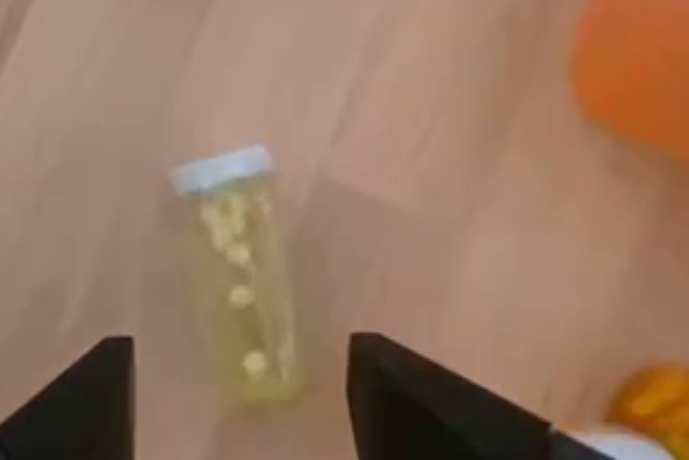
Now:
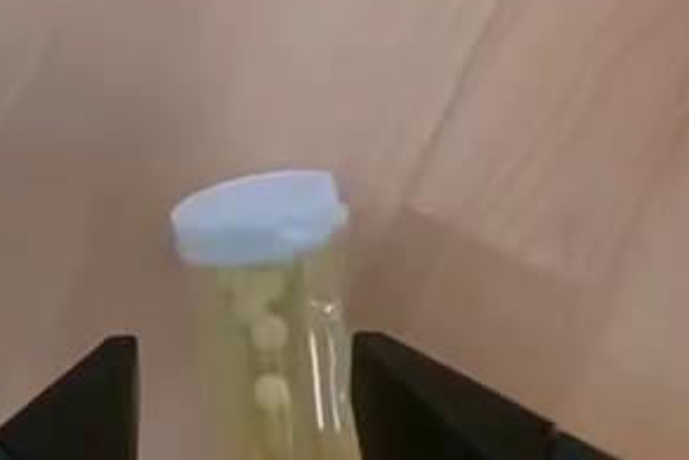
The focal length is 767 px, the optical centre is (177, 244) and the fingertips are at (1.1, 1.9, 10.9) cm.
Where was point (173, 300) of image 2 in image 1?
[170, 242]
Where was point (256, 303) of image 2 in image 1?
[226, 235]
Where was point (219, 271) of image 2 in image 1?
[200, 217]
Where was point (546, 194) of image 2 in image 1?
[414, 167]
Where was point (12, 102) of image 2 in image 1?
[71, 118]
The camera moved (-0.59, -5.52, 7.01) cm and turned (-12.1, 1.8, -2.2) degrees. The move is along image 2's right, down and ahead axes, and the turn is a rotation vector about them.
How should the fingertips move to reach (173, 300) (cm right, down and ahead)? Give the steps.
In image 1: (170, 242)
Lens distortion: small
Corrected for the turn = (170, 242) rotated by (12.1, -1.8, 2.2) degrees = (149, 77)
Shift in y = 77 - 300 = -223 px
Pixels from centre = 77 - 244 = -167 px
Depth = (focal length * move down - pixels from centre * move ahead) / shift = (767 * (-5.52) - (-167) * 7.01) / (-223) = (-4233.84 - (-1170.67)) / (-223) = -3063.17 / (-223) = 13.7 cm
Right of the camera = (x - centre x) * depth / focal length = (173 - 177) * 13.7 / 767 = -0.1 cm
Down from the camera = (y - centre y) * depth / focal length = (300 - 244) * 13.7 / 767 = 1.0 cm
Offset = (right, down, depth) - fingertips = (-0.1, 1.0, 13.7) - (1.1, 1.9, 10.9) = (-1.2, -0.9, 2.8) cm
Would closing now pinch that exact spot? no
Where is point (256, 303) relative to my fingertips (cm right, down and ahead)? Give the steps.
In image 1: (226, 235)
Lens distortion: small
Corrected for the turn = (226, 235) rotated by (12.1, -1.8, 2.2) degrees = (206, 72)
Shift in y = 72 - 303 = -231 px
Pixels from centre = 72 - 244 = -172 px
Depth = (focal length * move down - pixels from centre * move ahead) / shift = (767 * (-5.52) - (-172) * 7.01) / (-231) = (-4233.84 - (-1205.72)) / (-231) = -3028.12 / (-231) = 13.1 cm
Right of the camera = (x - centre x) * depth / focal length = (256 - 177) * 13.1 / 767 = 1.3 cm
Down from the camera = (y - centre y) * depth / focal length = (303 - 244) * 13.1 / 767 = 1.0 cm
Offset = (right, down, depth) - fingertips = (1.3, 1.0, 13.1) - (1.1, 1.9, 10.9) = (0.2, -0.9, 2.2) cm
Would closing now pinch that exact spot? no
